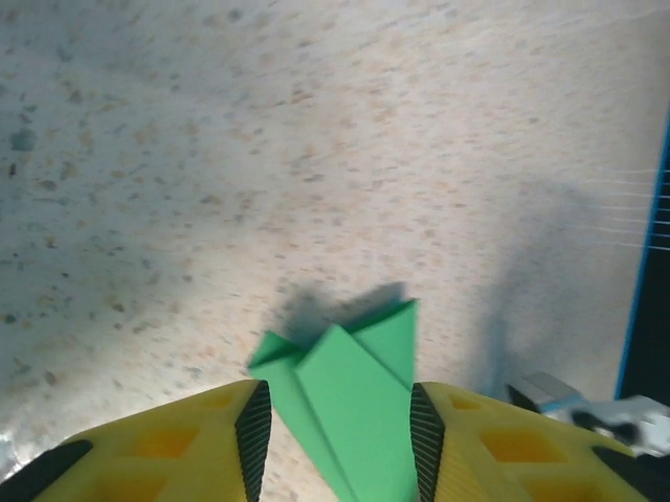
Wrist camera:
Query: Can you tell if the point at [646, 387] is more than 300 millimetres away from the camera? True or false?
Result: True
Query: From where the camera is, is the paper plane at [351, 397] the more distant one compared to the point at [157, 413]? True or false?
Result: True
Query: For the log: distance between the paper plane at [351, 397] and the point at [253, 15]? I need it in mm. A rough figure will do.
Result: 134 millimetres
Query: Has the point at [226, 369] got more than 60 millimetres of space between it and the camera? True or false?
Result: True
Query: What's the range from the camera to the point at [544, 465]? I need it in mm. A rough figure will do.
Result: 57 millimetres
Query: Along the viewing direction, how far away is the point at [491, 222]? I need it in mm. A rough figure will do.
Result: 232 millimetres
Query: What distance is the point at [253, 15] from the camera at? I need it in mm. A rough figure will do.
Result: 116 millimetres
